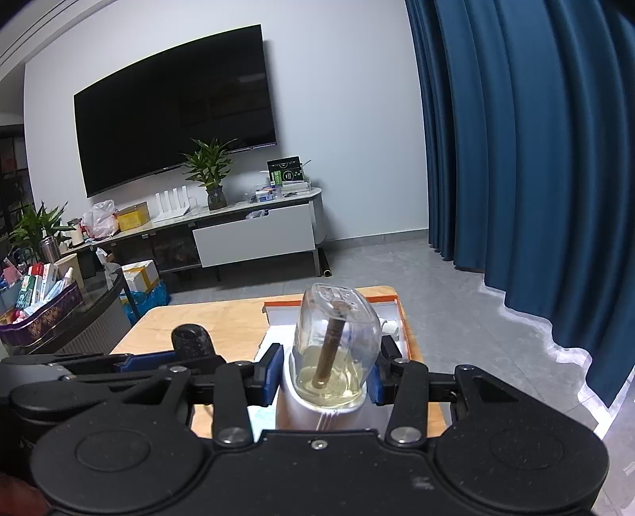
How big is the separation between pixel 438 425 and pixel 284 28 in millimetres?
1959

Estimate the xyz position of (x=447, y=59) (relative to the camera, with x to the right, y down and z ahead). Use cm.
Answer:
(60.3, -103.8, 100.6)

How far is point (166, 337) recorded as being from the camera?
0.514 m

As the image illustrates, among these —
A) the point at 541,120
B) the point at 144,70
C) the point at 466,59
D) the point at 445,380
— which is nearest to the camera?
the point at 445,380

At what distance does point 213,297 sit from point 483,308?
1.323m

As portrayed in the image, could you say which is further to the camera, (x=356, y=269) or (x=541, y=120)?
(x=356, y=269)

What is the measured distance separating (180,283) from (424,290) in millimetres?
1435

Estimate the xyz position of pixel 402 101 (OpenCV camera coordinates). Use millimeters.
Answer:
(489, -1060, 1480)

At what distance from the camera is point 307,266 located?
5.653 feet

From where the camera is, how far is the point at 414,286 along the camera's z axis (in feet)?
4.452

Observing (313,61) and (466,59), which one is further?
(313,61)

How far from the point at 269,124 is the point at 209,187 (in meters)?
0.492

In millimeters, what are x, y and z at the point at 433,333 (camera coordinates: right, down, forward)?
(413, 197, 1013)

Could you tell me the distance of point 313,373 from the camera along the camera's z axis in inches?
4.34

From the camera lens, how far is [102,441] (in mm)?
40

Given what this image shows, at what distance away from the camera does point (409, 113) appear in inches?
59.55

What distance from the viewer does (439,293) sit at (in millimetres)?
1254

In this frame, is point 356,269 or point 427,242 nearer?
point 356,269

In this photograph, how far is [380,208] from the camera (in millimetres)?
1797

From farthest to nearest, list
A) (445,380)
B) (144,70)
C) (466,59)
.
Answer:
(144,70), (466,59), (445,380)

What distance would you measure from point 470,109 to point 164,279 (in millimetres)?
1966

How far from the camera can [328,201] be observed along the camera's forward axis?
176.9 cm

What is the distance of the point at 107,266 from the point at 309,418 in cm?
106.8
